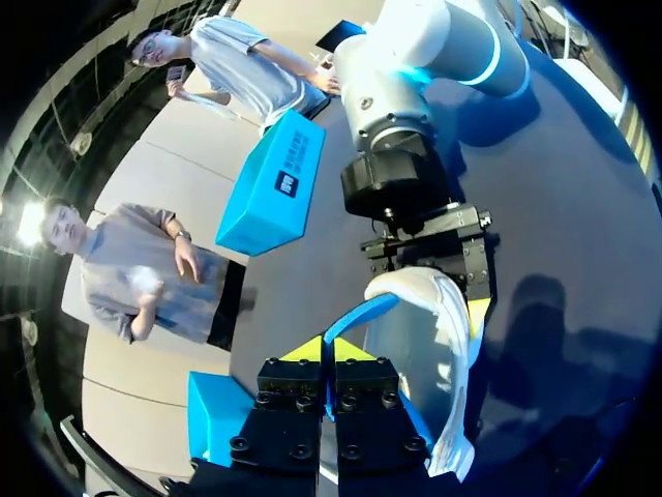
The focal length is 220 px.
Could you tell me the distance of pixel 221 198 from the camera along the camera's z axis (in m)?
1.779

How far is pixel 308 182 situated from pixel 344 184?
0.392 metres

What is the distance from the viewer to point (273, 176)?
0.454 meters

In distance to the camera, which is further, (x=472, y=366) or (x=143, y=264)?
(x=143, y=264)

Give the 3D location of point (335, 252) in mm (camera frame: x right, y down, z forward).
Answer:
(11, -3, 381)

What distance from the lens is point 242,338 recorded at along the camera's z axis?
57.4 centimetres

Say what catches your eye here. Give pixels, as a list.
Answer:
- insole (361, 309)

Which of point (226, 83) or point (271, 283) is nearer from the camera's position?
point (271, 283)

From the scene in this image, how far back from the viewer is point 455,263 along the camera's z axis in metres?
0.215

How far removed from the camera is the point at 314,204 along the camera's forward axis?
494mm

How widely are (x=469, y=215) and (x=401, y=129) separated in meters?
0.099

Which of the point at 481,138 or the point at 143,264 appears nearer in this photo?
the point at 481,138

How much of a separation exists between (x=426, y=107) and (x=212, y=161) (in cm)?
211.6

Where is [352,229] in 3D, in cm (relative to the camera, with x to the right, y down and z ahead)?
(3.9, -4.1, 36.8)

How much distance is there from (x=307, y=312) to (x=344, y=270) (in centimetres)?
10.8

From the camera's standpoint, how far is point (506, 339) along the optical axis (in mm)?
145

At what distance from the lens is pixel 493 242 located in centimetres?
18.4

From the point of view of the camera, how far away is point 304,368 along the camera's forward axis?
0.084m
